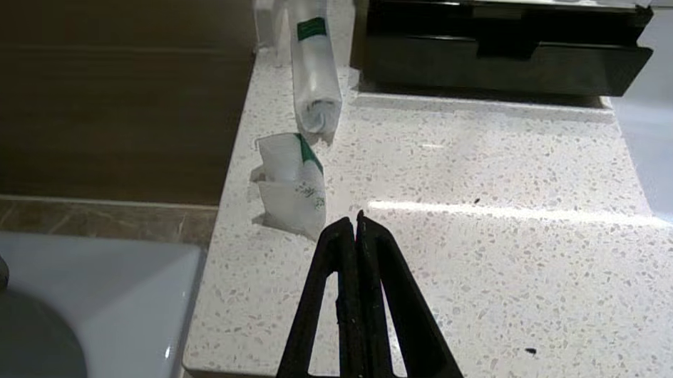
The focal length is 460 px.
Could you tell me the width of the small sachet at (291, 184), in mm?
45mm.
Measure longest side of the small sachet at (291, 184). Answer in mm.
67mm.
Which of the long sachet at (314, 73) or the bathtub at (2, 352) is the shorter distance from the camera?
The long sachet.
